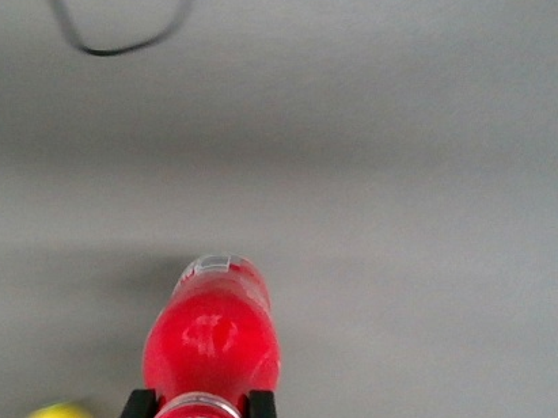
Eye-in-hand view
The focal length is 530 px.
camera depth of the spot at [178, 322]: 17 cm
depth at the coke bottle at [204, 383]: 14 cm
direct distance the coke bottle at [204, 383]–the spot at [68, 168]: 28 cm
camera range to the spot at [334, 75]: 39 cm
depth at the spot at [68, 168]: 37 cm
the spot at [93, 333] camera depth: 38 cm
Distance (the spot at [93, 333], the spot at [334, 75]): 26 cm
